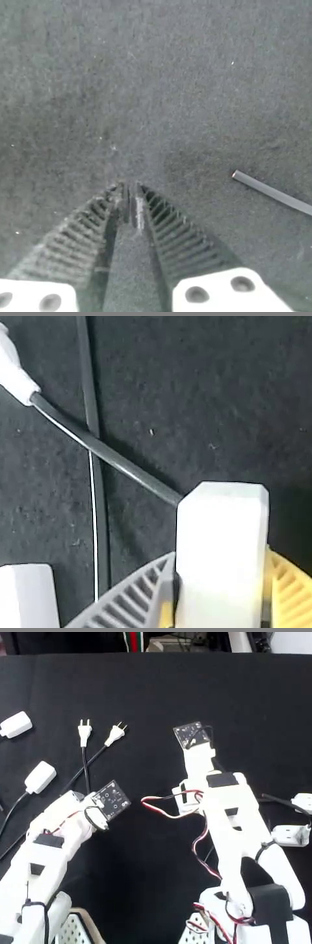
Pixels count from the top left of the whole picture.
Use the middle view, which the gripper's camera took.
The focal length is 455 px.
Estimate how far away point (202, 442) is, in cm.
16.4
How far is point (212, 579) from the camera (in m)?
0.115
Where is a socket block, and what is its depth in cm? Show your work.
Location: (221, 584)
Edge pixels: (179, 590), (262, 593)
Span in the image = √((262 - 179)² + (593 - 590)²) = 83 px
Physical span ≈ 2.1 cm
Distance = focal length × physical span / span in the image = 455 × 2.1 / 83 = 11.5 cm
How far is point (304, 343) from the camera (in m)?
0.151
